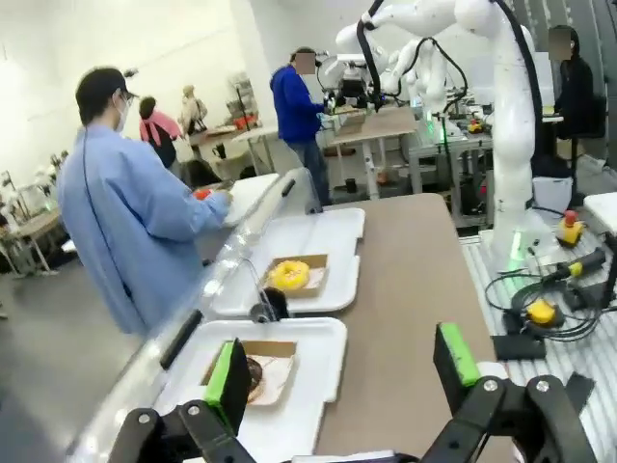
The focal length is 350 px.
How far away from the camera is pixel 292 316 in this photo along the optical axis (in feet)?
2.180

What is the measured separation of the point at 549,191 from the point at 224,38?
3961 millimetres

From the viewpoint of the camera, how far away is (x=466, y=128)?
2355 mm

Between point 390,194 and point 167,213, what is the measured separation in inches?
82.65

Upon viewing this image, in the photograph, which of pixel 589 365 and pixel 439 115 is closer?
pixel 589 365

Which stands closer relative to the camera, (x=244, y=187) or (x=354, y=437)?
(x=354, y=437)

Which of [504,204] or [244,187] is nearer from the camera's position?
[504,204]

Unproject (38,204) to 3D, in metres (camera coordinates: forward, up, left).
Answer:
(3.996, 0.456, 3.911)

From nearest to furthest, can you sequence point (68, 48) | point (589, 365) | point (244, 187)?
point (589, 365), point (244, 187), point (68, 48)

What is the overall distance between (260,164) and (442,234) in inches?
128.06

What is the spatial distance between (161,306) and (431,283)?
2.258 ft

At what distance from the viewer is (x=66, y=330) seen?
2318 millimetres

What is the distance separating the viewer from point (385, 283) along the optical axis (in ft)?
2.315

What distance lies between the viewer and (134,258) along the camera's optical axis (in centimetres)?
83.2

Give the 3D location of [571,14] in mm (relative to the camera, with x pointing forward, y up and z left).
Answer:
(2282, 2274, -2710)

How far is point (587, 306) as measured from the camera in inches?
24.57

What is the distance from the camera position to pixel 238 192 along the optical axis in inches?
65.93

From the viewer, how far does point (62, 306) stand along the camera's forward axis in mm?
2721

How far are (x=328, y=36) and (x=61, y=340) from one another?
13.748 feet

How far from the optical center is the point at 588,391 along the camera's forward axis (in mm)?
446

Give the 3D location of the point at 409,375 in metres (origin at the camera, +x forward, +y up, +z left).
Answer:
(0.487, -0.211, -0.155)

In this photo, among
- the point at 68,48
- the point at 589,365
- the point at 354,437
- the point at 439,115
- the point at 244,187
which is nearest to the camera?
the point at 354,437

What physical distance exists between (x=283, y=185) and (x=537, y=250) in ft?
2.334
